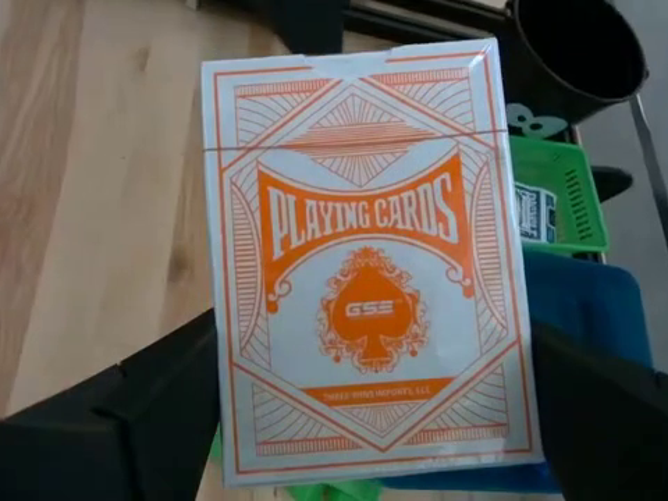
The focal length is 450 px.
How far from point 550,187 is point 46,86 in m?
0.481

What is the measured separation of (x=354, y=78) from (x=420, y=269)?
0.137 feet

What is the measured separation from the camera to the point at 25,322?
311mm

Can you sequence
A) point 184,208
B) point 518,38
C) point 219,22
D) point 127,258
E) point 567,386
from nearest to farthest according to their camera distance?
point 567,386 < point 127,258 < point 184,208 < point 518,38 < point 219,22

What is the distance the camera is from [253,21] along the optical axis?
45.9 cm

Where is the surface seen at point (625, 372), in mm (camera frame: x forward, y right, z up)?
(74, 48, -20)

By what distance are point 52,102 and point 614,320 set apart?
1.733 ft

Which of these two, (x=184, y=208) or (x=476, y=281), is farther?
(x=184, y=208)

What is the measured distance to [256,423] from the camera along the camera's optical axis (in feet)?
0.288

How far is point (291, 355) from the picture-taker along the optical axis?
89 mm

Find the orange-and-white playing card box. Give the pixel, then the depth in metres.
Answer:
(363, 258), 0.091 metres

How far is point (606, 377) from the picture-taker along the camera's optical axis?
7.2 cm

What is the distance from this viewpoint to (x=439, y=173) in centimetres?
9.2

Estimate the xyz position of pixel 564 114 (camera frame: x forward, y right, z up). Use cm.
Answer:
(43.0, 21.9, 12.9)

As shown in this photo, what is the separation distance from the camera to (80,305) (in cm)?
32.5

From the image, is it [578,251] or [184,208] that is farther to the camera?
[578,251]

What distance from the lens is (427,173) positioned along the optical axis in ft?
0.301

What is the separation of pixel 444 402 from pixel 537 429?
0.064 feet
